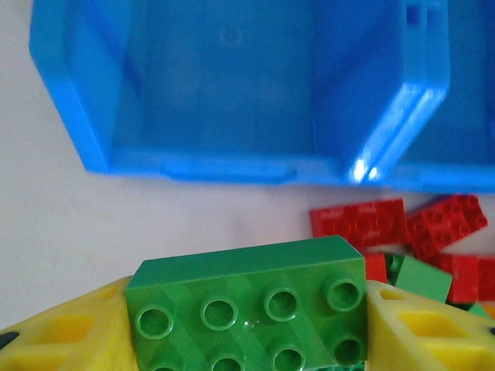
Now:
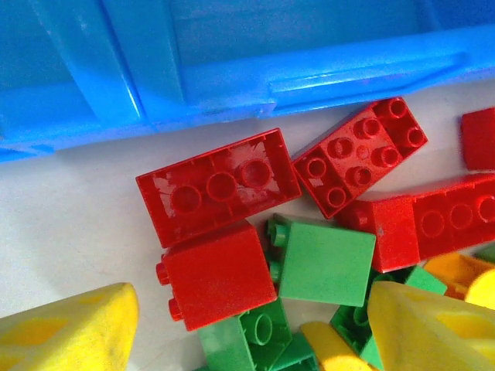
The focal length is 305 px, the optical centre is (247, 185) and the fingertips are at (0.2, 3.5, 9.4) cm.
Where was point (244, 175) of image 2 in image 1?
[377, 222]
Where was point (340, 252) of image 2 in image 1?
[430, 283]
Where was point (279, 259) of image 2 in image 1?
[390, 280]
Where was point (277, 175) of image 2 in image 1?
[394, 226]
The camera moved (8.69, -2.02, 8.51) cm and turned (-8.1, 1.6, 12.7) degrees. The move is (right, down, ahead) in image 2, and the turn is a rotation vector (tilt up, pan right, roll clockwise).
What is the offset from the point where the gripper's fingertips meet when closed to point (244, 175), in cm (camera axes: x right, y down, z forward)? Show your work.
Same point in image 1: (377, 222)
Lens distortion: small
With the camera's turn undone = (377, 222) rotated by (8.1, -1.6, -12.7) degrees = (367, 151)
Parallax in x = 367 - 244 = 123 px
Pixels from centre = 367 - 247 = 120 px
Depth = (focal length * move right - pixels from centre * move ahead) / parallax = (305 * 8.69 - 120 * 8.51) / 123 = (2650.45 - 1021.2) / 123 = 1629.25 / 123 = 13.2 cm
Right of the camera = (x - centre x) * depth / focal length = (244 - 247) * 13.2 / 305 = -0.1 cm
Down from the camera = (y - centre y) * depth / focal length = (175 - 185) * 13.2 / 305 = -0.4 cm
Offset = (right, down, depth) - fingertips = (-0.1, -0.4, 13.2) - (0.2, 3.5, 9.4) = (-0.3, -3.9, 3.8) cm
Between the fingers? no
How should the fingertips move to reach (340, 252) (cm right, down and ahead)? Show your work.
Same point in image 1: (430, 283)
Lens distortion: small
With the camera's turn undone = (430, 283) rotated by (8.1, -1.6, -12.7) degrees = (426, 197)
Parallax in x = 426 - 340 = 86 px
Pixels from centre = 426 - 247 = 179 px
Depth = (focal length * move right - pixels from centre * move ahead) / parallax = (305 * 8.69 - 179 * 8.51) / 86 = (2650.45 - 1523.29) / 86 = 1127.16 / 86 = 13.1 cm
Right of the camera = (x - centre x) * depth / focal length = (340 - 247) * 13.1 / 305 = 4.0 cm
Down from the camera = (y - centre y) * depth / focal length = (252 - 185) * 13.1 / 305 = 2.9 cm
Offset = (right, down, depth) - fingertips = (4.0, 2.9, 13.1) - (0.2, 3.5, 9.4) = (3.8, -0.6, 3.7) cm
Between the fingers? no
